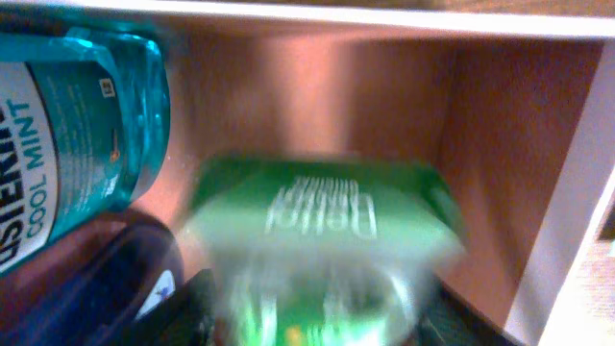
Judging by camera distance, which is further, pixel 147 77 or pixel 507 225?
pixel 147 77

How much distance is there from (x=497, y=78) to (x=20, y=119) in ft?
0.47

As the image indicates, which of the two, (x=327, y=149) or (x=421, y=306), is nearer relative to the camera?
(x=421, y=306)

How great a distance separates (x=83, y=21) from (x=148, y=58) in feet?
0.14

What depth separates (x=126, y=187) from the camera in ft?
0.44

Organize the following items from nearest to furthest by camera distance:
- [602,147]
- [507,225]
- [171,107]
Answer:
1. [602,147]
2. [507,225]
3. [171,107]

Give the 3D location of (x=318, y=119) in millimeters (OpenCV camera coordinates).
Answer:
(7, -26, 158)

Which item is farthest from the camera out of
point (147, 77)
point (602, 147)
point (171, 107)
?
point (171, 107)

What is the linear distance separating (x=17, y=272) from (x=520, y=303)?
0.624 ft

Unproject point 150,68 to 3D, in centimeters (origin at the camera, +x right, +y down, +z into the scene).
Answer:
(-6.7, -4.5, 13.4)

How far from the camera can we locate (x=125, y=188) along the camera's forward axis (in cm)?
13.4

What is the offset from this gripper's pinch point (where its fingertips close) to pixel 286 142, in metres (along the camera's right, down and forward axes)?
(-0.009, -0.050, 0.068)

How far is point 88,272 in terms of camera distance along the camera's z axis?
15.3 centimetres

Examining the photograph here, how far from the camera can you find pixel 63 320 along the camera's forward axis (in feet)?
0.42

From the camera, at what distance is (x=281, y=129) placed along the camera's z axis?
0.526 ft

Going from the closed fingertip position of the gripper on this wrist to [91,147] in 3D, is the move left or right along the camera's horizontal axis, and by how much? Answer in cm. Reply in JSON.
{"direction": "left", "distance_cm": 7.1}

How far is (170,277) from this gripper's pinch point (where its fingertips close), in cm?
11.1

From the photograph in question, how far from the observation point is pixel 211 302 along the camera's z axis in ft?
0.28

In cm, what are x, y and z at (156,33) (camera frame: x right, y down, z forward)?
(-6.8, -6.3, 14.2)

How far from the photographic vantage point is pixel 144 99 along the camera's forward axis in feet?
0.43

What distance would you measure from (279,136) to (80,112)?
0.09 meters

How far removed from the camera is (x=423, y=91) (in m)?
0.15

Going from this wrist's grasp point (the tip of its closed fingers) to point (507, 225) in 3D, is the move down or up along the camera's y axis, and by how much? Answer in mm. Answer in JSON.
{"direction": "up", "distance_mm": 18}

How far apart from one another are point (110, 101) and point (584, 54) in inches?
5.47

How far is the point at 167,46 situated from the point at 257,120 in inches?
2.14

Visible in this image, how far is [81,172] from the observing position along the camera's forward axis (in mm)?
101

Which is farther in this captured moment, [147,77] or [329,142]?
[329,142]
